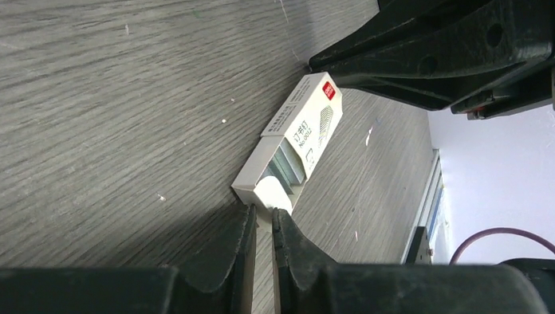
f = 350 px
Is the point at <84, 34> further back in the scene than the point at <425, 52>?
No.
depth of the point at <285, 194>
Measure in cm.
15.8 centimetres.
So how far away from us is the point at <253, 215> in this picture, in cm?
13.4 centimetres.
Estimate the distance from the camera to the point at <231, 84>. Measure in cm.
15.2 centimetres.
